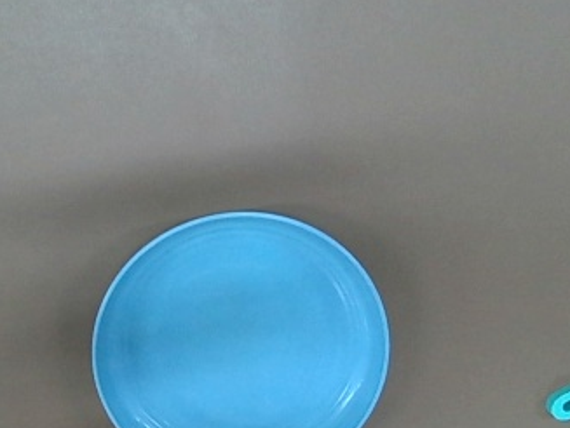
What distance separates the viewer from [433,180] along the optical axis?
1.532 feet

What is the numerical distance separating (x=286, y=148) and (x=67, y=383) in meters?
0.22

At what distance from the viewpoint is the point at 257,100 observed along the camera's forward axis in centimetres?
43.9

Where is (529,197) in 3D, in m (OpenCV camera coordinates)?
(0.162, -0.010, 0.480)

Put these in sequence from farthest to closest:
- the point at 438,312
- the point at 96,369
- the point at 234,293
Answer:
the point at 438,312 > the point at 234,293 > the point at 96,369

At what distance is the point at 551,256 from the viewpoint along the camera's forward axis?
491 millimetres

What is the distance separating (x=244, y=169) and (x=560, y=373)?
0.28 metres

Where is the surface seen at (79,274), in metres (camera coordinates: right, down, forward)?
(-0.138, 0.040, 0.439)

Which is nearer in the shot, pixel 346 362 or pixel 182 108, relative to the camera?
pixel 182 108

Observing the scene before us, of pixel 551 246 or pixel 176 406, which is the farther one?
pixel 551 246

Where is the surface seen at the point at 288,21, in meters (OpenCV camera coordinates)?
(0.001, -0.118, 0.434)

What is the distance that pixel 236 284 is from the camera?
0.45m

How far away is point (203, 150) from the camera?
0.44 m

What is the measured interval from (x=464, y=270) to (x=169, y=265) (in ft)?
0.67

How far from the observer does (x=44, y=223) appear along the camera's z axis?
16.91 inches

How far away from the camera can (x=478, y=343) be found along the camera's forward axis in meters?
0.49

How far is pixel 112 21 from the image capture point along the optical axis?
41.6 centimetres

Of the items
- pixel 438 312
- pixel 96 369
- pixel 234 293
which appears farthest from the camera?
pixel 438 312

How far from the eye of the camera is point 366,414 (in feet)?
1.51

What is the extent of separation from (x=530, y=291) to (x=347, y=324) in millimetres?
132

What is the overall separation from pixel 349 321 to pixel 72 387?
0.20 m

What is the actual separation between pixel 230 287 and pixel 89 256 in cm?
9.7

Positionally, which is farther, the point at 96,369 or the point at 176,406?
the point at 176,406
